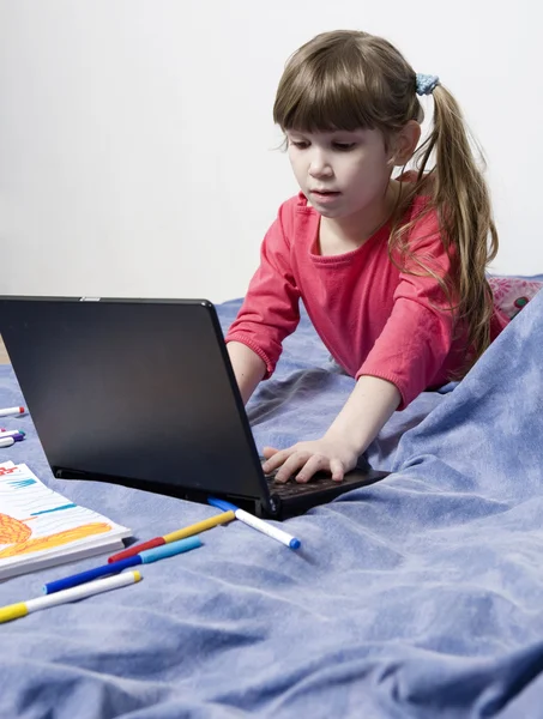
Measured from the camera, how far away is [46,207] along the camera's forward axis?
11.0ft

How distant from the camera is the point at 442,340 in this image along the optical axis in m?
1.26

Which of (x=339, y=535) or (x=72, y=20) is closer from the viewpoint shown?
(x=339, y=535)

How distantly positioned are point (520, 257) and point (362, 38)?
1.24 meters

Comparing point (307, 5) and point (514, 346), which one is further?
point (307, 5)

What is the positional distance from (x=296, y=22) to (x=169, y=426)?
2012 mm

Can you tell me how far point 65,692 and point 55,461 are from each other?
49 centimetres

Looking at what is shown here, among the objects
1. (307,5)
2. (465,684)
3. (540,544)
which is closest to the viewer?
(465,684)

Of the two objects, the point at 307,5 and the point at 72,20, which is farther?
the point at 72,20

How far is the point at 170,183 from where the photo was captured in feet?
10.1

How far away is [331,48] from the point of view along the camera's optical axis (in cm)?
125

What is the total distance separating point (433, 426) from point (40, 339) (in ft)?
1.50

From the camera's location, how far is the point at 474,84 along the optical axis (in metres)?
2.34

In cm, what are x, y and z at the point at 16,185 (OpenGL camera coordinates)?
(-89, 61, -339)

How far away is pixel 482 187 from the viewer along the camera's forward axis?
4.50 ft

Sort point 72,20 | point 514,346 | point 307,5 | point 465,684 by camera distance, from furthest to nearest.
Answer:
point 72,20 → point 307,5 → point 514,346 → point 465,684

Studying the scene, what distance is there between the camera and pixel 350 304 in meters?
1.45

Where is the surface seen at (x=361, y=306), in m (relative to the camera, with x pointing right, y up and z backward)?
(0.13, 0.08, -1.43)

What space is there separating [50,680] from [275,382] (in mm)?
954

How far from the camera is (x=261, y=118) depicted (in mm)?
2852

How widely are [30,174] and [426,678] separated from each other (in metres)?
3.00

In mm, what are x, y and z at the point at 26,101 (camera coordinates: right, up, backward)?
(-825, 871, -3277)

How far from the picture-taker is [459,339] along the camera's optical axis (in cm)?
140
